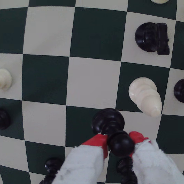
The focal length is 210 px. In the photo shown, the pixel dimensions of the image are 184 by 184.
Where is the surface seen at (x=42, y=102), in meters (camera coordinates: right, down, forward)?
(-0.039, 0.008, 0.161)

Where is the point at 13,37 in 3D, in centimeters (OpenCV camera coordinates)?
(-6.2, -4.3, 14.7)

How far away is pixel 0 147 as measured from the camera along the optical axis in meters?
0.18

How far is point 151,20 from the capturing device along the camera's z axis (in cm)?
13.9

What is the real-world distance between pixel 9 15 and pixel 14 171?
147 millimetres

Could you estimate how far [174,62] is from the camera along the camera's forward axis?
0.480ft

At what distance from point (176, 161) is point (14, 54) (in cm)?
16.6

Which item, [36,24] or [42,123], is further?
[42,123]

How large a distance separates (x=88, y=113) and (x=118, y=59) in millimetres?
47

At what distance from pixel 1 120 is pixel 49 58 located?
0.07 m

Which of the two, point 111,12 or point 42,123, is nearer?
point 111,12

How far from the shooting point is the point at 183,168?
17.3 cm

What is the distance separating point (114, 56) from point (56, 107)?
5.8cm

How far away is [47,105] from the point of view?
6.34 inches

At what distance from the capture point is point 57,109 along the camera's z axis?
0.16 metres

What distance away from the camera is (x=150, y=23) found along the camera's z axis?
0.14 metres

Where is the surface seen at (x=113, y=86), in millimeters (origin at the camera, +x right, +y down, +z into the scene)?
(15, -4, 154)

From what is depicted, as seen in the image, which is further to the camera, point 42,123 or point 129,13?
point 42,123

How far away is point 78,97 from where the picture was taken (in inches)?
6.22

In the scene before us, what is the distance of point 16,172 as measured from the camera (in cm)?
18.5
